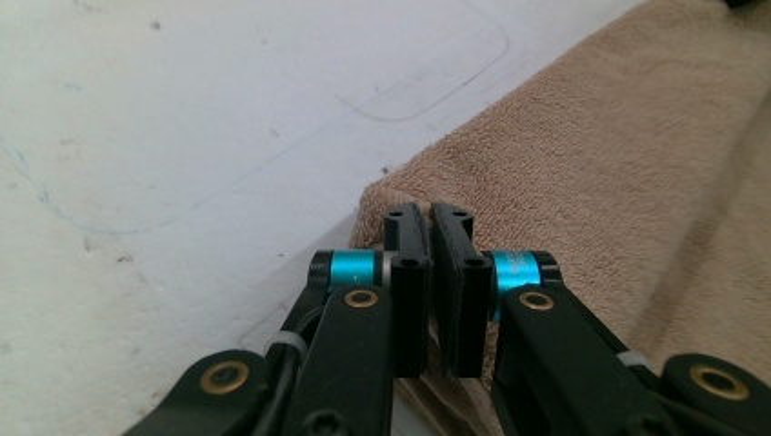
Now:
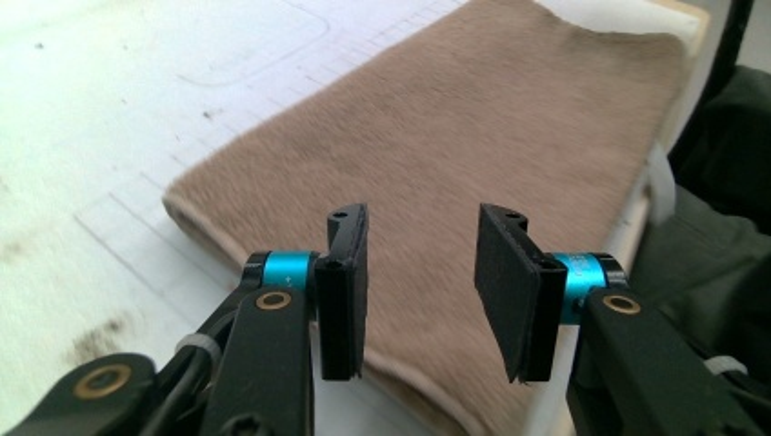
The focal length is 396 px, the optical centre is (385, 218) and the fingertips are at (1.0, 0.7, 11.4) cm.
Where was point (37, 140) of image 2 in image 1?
[172, 195]
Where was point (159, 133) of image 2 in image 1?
[327, 195]
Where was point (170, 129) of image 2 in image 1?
[340, 189]
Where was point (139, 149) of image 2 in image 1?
[307, 224]
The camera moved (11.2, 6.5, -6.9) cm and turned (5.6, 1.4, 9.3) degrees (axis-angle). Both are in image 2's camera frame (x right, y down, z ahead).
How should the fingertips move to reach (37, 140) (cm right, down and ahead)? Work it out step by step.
In image 1: (172, 195)
Lens distortion: small
With the camera's turn undone = (172, 195) rotated by (-5.6, -1.4, -9.3) degrees = (161, 270)
Parallax in y = 270 − 140 = 130 px
Pixels from centre = 270 − 218 = 52 px
Depth = (focal length × move down − pixels from centre × move ahead) ÷ parallax = (396 × 6.5 − 52 × (-6.9)) ÷ 130 = (2574 − (-358.8)) ÷ 130 = 2932.8 ÷ 130 = 22.6 cm
Right of the camera ≈ -20.1 cm
Down from the camera ≈ -4.5 cm
Offset = (right, down, depth) − fingertips = (-20.1, -4.5, 22.6) − (1.0, 0.7, 11.4) = (-21.1, -5.2, 11.2) cm
Would the fingertips close on that exact spot? no
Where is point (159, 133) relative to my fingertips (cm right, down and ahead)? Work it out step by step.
In image 1: (327, 195)
Lens distortion: small
With the camera's turn undone = (327, 195) rotated by (-5.6, -1.4, -9.3) degrees = (317, 244)
Parallax in x = 317 − 159 = 158 px
Pixels from centre = 317 − 385 = -68 px
Depth = (focal length × move right − pixels from centre × move ahead) ÷ parallax = (396 × 11.2 − (-68) × (-6.9)) ÷ 158 = (4435.2 − 469.2) ÷ 158 = 3966 ÷ 158 = 25.1 cm
Right of the camera ≈ -14.5 cm
Down from the camera ≈ -5.4 cm
Offset = (right, down, depth) − fingertips = (-14.5, -5.4, 25.1) − (1.0, 0.7, 11.4) = (-15.5, -6.1, 13.7) cm
Would the fingertips close on that exact spot? no
